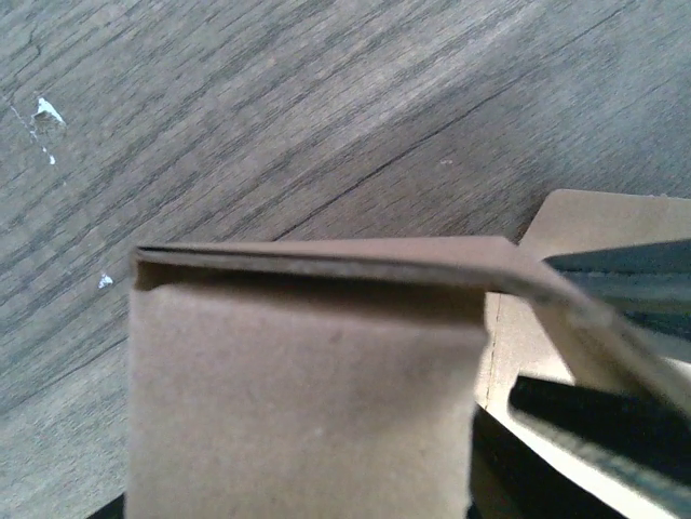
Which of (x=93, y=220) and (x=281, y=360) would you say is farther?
(x=93, y=220)

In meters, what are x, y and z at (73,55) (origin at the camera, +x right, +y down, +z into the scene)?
(-0.098, -0.074, 0.148)

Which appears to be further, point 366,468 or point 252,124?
point 252,124

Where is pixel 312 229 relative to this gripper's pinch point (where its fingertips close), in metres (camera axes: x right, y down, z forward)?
(-0.014, -0.047, 0.061)

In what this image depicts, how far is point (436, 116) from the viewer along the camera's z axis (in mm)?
152

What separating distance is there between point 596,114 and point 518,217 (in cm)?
4.7

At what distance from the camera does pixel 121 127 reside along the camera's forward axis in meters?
0.151

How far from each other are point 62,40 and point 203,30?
5.0cm

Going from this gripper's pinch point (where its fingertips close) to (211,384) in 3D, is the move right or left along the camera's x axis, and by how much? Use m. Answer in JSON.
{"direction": "left", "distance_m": 0.017}

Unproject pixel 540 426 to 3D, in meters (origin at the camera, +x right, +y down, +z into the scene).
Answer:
(0.030, 0.026, 0.066)

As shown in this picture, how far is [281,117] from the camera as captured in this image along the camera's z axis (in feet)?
0.497

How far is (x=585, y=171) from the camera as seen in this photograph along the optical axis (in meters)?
0.155

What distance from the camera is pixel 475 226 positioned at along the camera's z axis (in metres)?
0.157

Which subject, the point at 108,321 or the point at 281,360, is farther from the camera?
the point at 108,321

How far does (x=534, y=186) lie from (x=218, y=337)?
0.140 metres

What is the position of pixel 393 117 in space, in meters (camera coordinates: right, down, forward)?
(0.016, -0.052, 0.152)

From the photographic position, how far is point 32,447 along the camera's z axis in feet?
0.538

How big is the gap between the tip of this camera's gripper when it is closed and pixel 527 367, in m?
0.095

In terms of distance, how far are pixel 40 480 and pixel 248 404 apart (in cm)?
17.4

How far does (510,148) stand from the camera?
0.505 feet

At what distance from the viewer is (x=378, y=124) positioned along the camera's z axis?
0.152 m

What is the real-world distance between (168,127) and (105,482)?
140 millimetres

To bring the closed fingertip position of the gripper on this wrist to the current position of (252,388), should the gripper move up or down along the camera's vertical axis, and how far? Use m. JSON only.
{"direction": "up", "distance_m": 0.020}

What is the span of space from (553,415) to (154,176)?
0.146 meters

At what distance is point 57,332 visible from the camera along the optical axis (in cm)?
15.9
